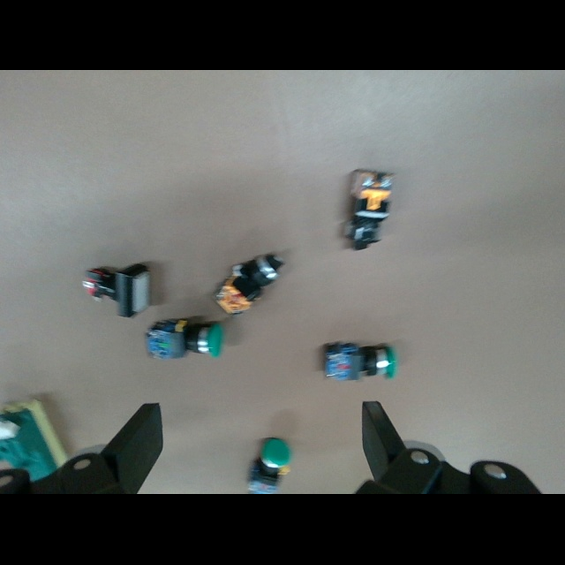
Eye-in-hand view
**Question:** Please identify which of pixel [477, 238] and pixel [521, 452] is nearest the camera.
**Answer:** Pixel [477, 238].

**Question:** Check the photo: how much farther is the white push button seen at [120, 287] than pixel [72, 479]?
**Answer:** Around 24.8 centimeters.

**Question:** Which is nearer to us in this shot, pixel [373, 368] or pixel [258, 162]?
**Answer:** Pixel [258, 162].

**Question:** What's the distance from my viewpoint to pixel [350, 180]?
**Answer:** Around 34.0 centimeters.

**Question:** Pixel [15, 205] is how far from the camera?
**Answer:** Around 34.4 centimeters.

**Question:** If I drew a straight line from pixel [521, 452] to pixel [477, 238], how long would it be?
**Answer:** Around 32.7 centimeters.

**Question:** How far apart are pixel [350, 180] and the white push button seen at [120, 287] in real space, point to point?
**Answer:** Around 25.4 centimeters.

